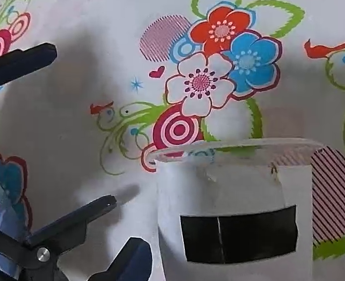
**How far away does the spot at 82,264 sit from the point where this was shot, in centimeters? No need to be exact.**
Approx. 19 cm.

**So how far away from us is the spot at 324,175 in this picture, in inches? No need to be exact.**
Approx. 6 in.

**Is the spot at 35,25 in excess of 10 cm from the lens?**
Yes.

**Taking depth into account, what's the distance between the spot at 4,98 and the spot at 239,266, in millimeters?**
Approx. 236 mm.

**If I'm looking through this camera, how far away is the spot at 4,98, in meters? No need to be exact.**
Approx. 0.24 m.

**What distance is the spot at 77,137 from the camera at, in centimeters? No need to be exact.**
Approx. 20 cm.

